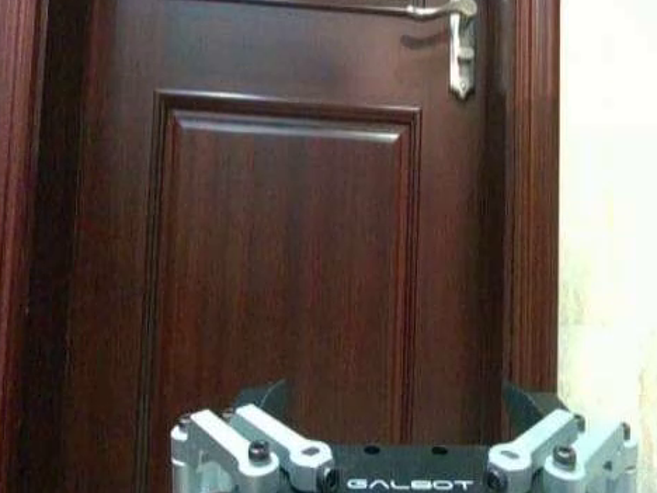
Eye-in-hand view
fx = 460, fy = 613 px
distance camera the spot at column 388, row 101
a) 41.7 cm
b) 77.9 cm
b)
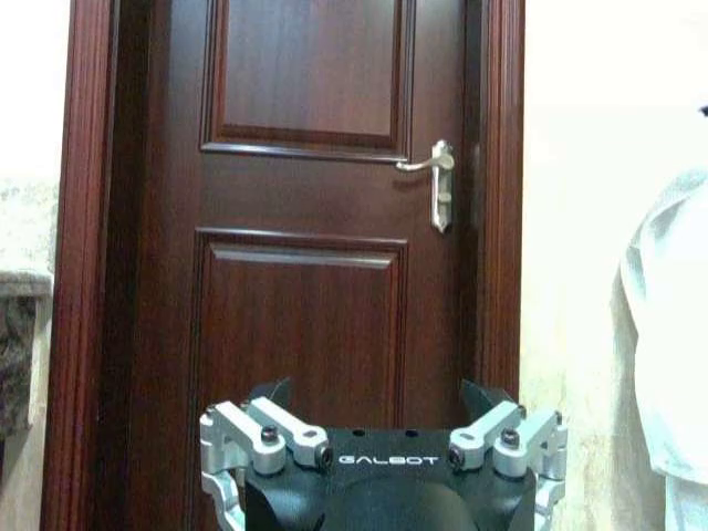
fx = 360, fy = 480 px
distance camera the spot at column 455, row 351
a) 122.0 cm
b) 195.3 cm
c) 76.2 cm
c)
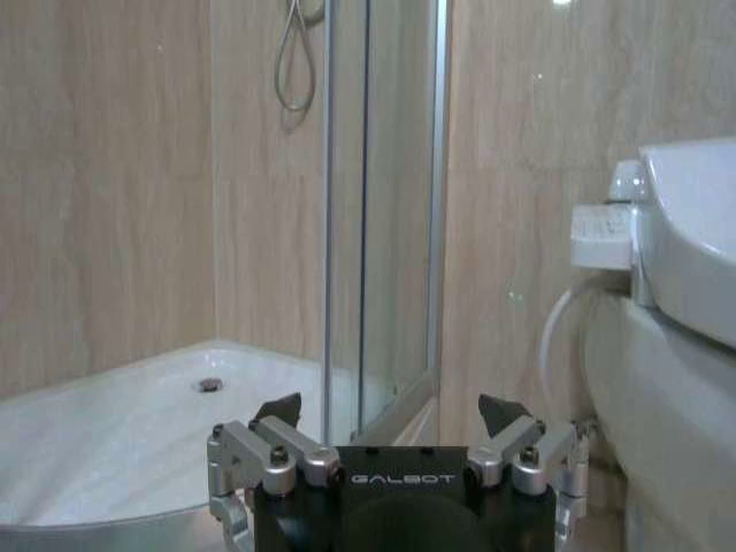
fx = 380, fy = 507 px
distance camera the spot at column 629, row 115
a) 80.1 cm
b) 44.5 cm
a)
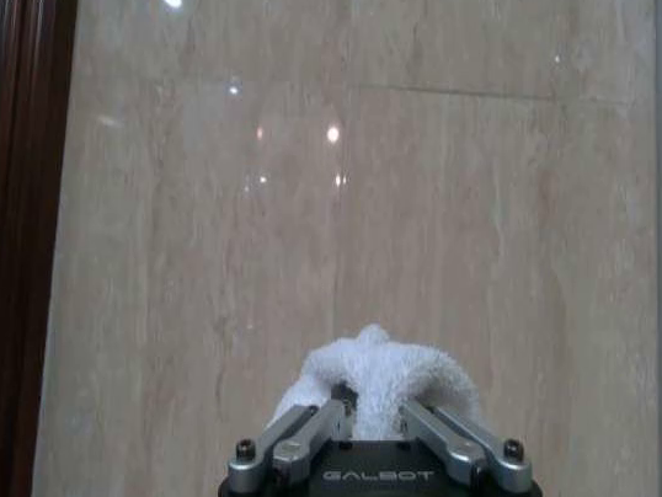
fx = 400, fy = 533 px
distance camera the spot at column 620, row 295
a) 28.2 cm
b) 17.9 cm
a)
